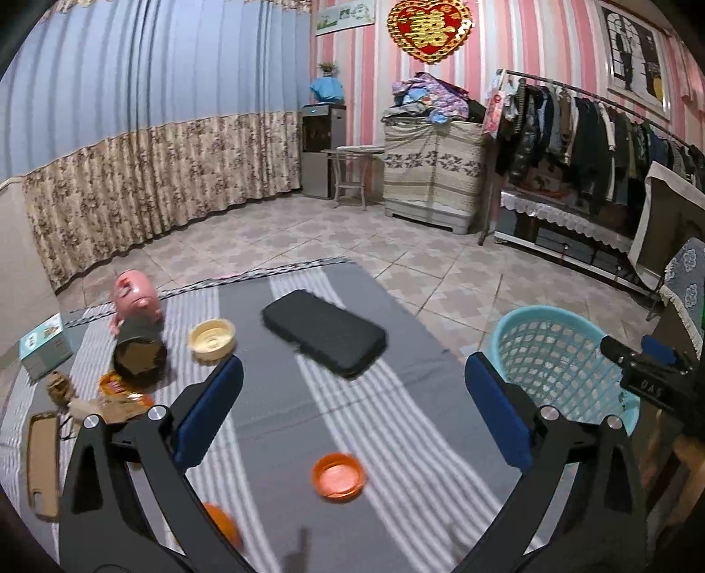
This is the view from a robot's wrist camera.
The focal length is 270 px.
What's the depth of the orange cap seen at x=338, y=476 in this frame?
17.4 cm
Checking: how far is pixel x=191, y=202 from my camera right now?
209.6 cm
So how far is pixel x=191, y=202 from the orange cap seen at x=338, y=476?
255.7 cm
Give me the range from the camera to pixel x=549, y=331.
34.4 cm
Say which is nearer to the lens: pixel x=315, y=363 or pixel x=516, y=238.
pixel x=315, y=363
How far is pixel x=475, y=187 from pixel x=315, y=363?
196.5 cm
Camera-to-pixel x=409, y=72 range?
196.9 cm
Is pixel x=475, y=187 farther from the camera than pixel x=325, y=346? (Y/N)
Y
